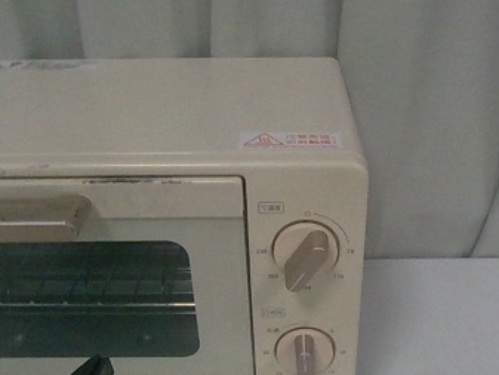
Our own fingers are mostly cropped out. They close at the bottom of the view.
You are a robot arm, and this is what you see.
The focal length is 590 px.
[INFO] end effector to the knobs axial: 18.1 centimeters.
